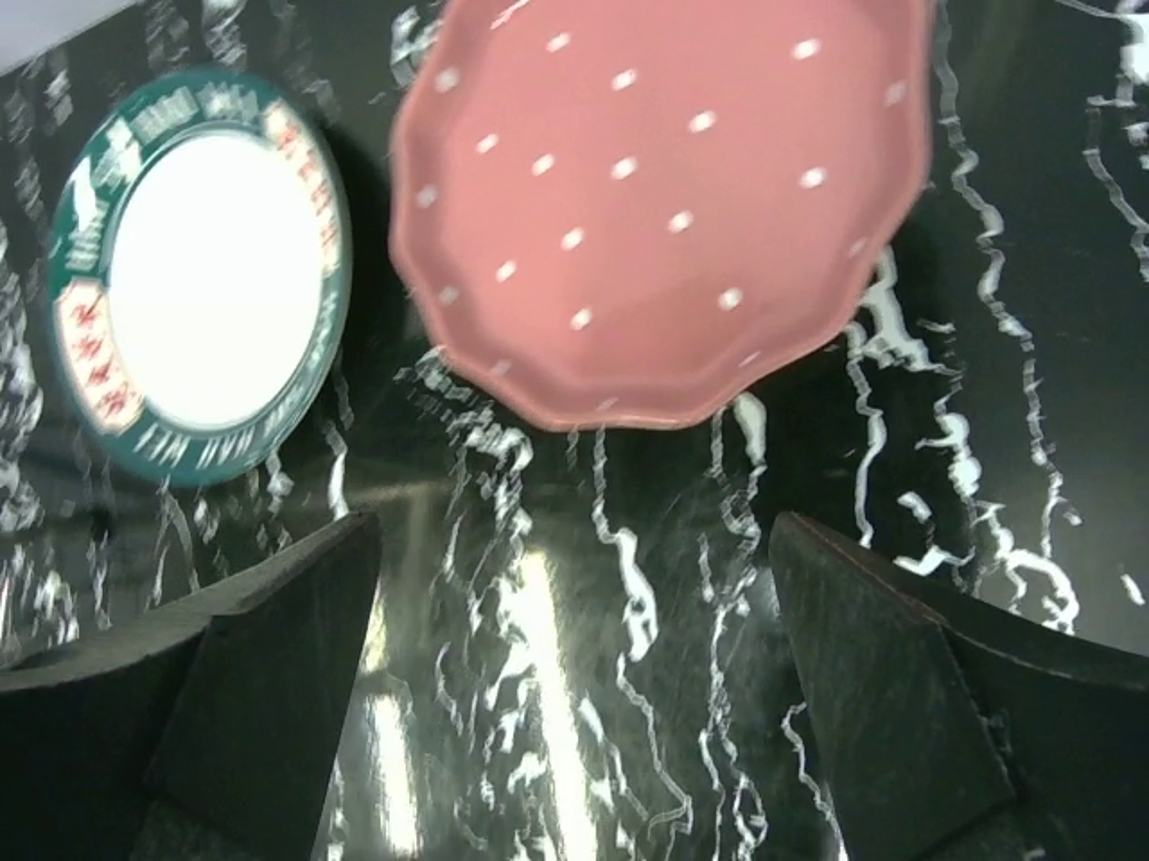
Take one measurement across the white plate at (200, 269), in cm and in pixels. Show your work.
Physical size: about 20.4 cm
Opposite edges: (190, 487), (205, 69)
Apparent size = sqrt((205 - 190)^2 + (487 - 69)^2) = 418 px
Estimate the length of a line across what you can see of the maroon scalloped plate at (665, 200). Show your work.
Physical size: about 18.3 cm
Opposite edges: (392, 216), (905, 216)
Apparent size = 905 - 392 = 513 px
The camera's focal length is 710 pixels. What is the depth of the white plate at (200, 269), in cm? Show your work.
Distance = focal length * physical size / apparent size = 710 * 20.4 / 418 = 34.7 cm
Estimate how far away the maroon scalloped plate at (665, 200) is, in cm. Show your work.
Distance = focal length * physical size / apparent size = 710 * 18.3 / 513 = 25.3 cm
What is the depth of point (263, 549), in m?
0.36
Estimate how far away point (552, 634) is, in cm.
30.2
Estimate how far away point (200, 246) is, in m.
0.36
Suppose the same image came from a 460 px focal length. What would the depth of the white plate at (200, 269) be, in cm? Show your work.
Distance = focal length * physical size / apparent size = 460 * 20.4 / 418 = 22.4 cm
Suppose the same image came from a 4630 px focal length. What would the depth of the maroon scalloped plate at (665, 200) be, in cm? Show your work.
Distance = focal length * physical size / apparent size = 4630 * 18.3 / 513 = 165.2 cm
